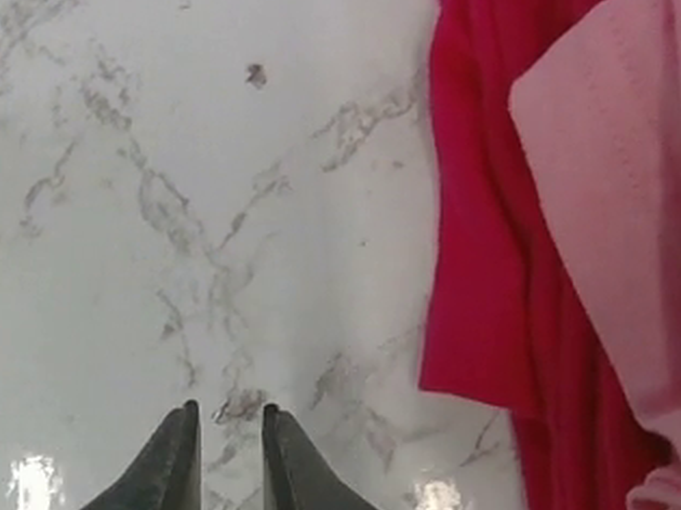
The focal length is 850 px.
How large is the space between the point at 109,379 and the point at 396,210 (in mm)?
81

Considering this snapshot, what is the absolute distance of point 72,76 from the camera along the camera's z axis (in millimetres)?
215

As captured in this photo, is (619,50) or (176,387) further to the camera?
(176,387)

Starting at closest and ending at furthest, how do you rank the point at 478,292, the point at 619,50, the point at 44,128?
the point at 619,50 → the point at 478,292 → the point at 44,128

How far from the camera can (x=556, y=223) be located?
0.159m

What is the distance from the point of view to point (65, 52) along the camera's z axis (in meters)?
0.217

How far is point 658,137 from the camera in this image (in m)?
0.151

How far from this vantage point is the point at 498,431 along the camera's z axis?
19.9cm

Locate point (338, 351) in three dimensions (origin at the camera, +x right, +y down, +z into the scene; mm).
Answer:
(-1, 23, 202)

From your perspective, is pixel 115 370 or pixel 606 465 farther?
pixel 115 370

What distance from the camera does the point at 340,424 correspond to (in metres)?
0.199

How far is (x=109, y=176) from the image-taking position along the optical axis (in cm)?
21.0

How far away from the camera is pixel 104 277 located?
20.5 cm

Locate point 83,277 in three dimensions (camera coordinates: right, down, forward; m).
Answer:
(-0.064, 0.006, 0.205)

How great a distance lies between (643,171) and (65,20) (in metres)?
0.148

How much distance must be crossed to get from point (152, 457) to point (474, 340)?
9.2cm

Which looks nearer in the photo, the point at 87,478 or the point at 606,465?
the point at 606,465

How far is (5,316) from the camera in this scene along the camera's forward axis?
0.203m

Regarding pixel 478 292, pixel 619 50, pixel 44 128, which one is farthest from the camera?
pixel 44 128

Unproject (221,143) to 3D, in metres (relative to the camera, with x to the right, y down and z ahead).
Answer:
(-0.030, -0.028, 0.212)

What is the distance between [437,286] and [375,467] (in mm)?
45

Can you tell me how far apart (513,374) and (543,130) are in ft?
0.176

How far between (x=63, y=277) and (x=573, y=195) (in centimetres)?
12.1
